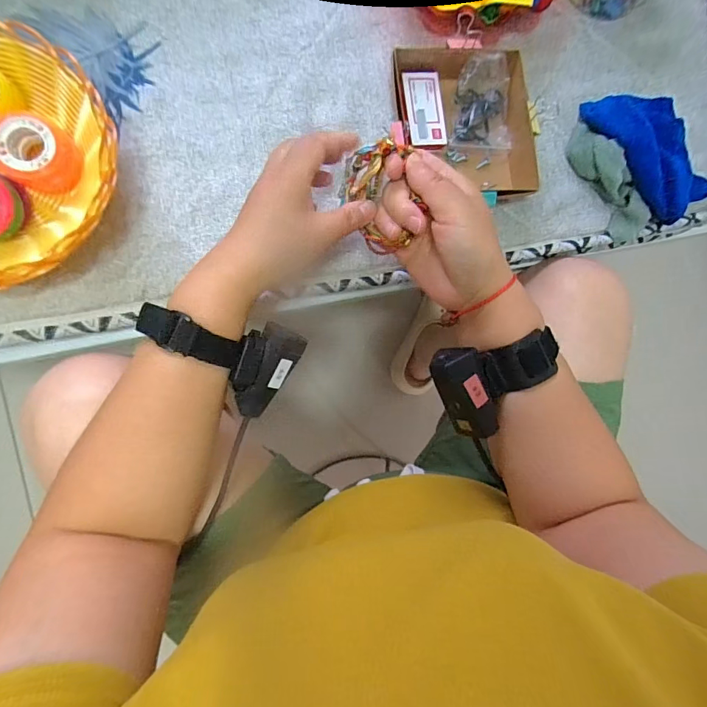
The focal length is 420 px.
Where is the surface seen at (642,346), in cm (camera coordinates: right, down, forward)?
(81.8, -2.0, 117.6)

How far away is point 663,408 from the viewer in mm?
1153

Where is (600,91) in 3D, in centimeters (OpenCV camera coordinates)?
(26.5, -28.1, 44.5)

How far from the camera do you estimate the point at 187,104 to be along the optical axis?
38.0 cm

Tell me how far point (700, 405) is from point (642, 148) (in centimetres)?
96.5

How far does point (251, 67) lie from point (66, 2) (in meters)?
0.17

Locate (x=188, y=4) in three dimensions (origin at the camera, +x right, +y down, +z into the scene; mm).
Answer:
(-152, -321, 382)

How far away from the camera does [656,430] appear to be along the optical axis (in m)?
1.18

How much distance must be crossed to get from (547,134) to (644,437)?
1.11m

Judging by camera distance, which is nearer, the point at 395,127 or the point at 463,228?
the point at 463,228

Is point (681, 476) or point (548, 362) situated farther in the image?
point (681, 476)

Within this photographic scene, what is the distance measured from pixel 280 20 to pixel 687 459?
4.434 ft

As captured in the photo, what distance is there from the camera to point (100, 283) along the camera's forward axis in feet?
1.20

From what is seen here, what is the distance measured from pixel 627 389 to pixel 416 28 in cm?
119.9

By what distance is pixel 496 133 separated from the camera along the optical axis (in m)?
0.41

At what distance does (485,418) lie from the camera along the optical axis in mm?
313

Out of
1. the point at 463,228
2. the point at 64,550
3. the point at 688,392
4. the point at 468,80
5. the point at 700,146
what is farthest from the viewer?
the point at 688,392

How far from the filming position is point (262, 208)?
0.29 meters

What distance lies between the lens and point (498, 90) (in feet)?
1.34

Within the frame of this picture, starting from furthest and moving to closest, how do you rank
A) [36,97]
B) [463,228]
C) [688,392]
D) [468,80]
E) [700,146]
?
[688,392] → [700,146] → [468,80] → [36,97] → [463,228]

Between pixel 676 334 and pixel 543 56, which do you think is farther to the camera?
pixel 676 334

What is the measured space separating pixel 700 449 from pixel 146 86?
140.2cm

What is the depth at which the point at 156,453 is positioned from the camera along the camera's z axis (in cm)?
26.6
